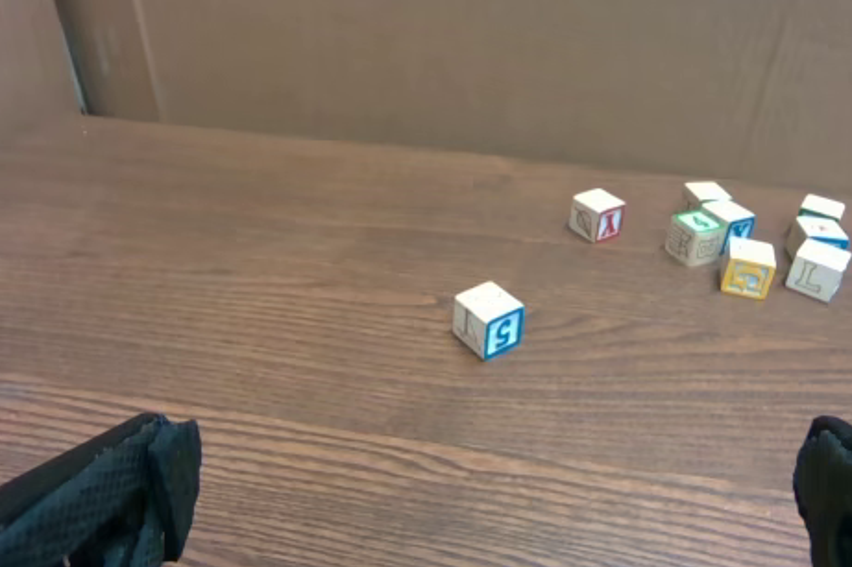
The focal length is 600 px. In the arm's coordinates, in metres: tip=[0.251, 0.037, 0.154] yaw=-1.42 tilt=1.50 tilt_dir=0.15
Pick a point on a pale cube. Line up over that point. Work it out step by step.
Pale cube: at (597, 209)
Spot straight below the gripper: below the image
Error right in the image: about 0.103 m
Error up in the image: about 0.350 m
Image right, in the arm's axes = (cos(yaw), sin(yaw)) = (cos(-1.42), sin(-1.42)) = (0.150, -0.989)
Image up, in the arm's axes = (-sin(yaw), cos(yaw)) = (0.989, 0.150)
Move = error right * image right + error up * image up = 0.103 * (0.150, -0.989) + 0.350 * (0.989, 0.150) = (0.362, -0.049) m
Goal = tip + move = (0.251, 0.037) + (0.362, -0.049) = (0.613, -0.012) m
Distance to move = sqrt(0.362^2 + (-0.049)^2) = 0.365 m
Lined up already (within 0.02 m)? 0.365 >= 0.02, so no
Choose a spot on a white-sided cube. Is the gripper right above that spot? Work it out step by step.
White-sided cube: at (486, 311)
Spot straight below the gripper: below the image
Error right in the image: about 0.015 m
Error up in the image: about 0.214 m
Image right, in the arm's axes = (cos(yaw), sin(yaw)) = (cos(-1.42), sin(-1.42)) = (0.150, -0.989)
Image up, in the arm's axes = (-sin(yaw), cos(yaw)) = (0.989, 0.150)
Move = error right * image right + error up * image up = 0.015 * (0.150, -0.989) + 0.214 * (0.989, 0.150) = (0.214, 0.017) m
Goal = tip + move = (0.251, 0.037) + (0.214, 0.017) = (0.465, 0.054) m
Distance to move = sqrt(0.214^2 + 0.017^2) = 0.215 m
Lined up (within 0.02 m)? 0.215 >= 0.02, so no
